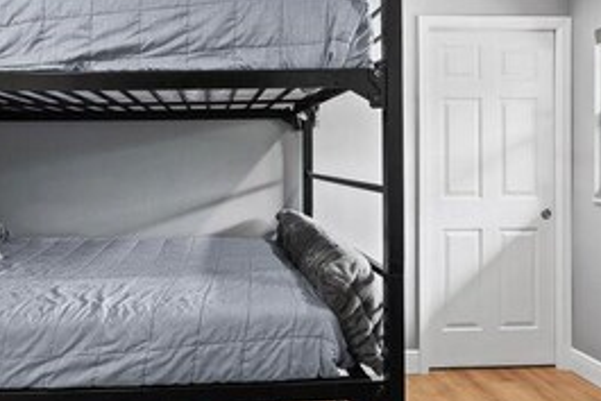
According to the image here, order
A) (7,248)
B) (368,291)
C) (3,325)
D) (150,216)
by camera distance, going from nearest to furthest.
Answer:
(3,325) → (368,291) → (7,248) → (150,216)

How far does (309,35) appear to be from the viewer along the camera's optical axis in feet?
5.06

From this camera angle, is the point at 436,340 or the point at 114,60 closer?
the point at 114,60

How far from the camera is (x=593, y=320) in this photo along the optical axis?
3219 millimetres

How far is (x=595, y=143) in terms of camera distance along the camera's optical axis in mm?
3134

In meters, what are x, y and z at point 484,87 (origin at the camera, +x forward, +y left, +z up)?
(3.23, -1.00, 0.67)

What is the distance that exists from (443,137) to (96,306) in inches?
89.2

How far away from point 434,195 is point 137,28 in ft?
7.13

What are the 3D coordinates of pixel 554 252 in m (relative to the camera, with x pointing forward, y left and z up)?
(3.35, -1.39, -0.27)

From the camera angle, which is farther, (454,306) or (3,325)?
(454,306)

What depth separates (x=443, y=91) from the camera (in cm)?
319

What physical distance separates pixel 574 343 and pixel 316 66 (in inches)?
102

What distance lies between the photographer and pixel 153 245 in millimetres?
2605

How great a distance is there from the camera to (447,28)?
3.15 meters

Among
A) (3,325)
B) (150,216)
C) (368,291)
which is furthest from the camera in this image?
(150,216)

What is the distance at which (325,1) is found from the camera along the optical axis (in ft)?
5.10

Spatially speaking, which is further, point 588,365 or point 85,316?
point 588,365

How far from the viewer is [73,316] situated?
149 centimetres

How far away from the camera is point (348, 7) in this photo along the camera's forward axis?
1.56 meters

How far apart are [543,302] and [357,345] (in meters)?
2.08

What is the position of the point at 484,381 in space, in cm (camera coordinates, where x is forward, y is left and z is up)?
(318, -94, -94)

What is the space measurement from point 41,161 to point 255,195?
47.0 inches

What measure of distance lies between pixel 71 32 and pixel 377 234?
2.18m
